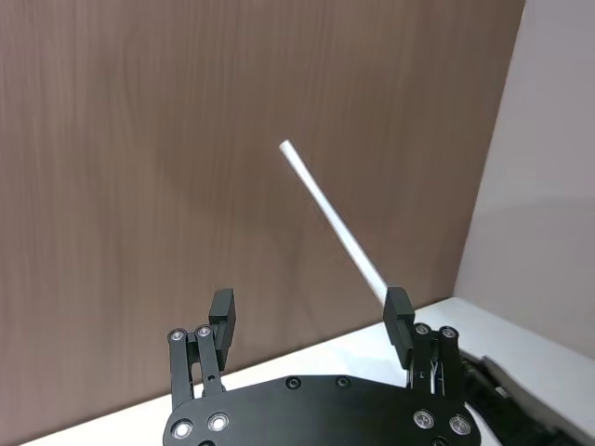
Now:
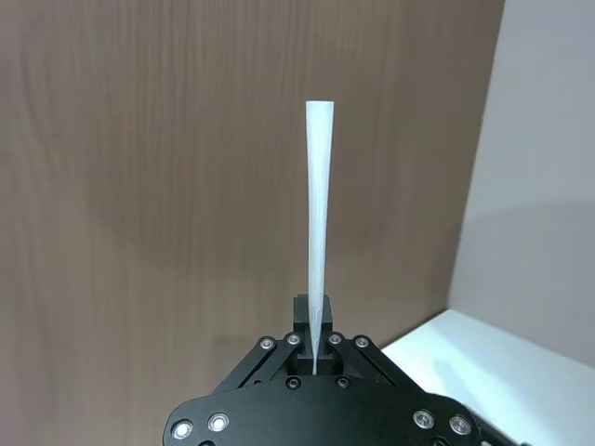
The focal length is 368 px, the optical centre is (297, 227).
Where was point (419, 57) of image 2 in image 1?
[432, 61]
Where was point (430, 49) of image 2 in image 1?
[443, 55]
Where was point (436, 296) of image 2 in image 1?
[442, 283]
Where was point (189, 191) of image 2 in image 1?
[231, 155]
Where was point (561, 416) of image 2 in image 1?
[541, 390]
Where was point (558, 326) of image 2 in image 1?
[553, 316]
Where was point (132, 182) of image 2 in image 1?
[191, 142]
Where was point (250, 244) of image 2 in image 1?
[275, 204]
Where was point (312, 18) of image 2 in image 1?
[338, 25]
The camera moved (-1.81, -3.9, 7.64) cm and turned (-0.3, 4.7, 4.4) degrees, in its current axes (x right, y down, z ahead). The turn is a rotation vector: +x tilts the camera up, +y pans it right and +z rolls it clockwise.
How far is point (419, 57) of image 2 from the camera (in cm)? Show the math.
In image 1: (432, 61)
Lens distortion: small
Corrected for the turn = (432, 61) rotated by (0.3, -4.7, -4.4) degrees = (386, 54)
Disparity in x = 386 - 419 = -33 px
Pixels from centre = 386 - 297 = 89 px
Depth = (focal length · move right - pixels from centre · move ahead) / disparity = (368 · (-1.81) - 89 · 7.64) / (-33) = (-666.08 - 679.96) / (-33) = -1346.04 / (-33) = 40.8 cm
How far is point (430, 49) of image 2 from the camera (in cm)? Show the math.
In image 1: (443, 55)
Lens distortion: small
Corrected for the turn = (443, 55) rotated by (0.3, -4.7, -4.4) degrees = (396, 48)
Disparity in x = 396 - 430 = -34 px
Pixels from centre = 396 - 297 = 99 px
Depth = (focal length · move right - pixels from centre · move ahead) / disparity = (368 · (-1.81) - 99 · 7.64) / (-34) = (-666.08 - 756.36) / (-34) = -1422.44 / (-34) = 41.8 cm
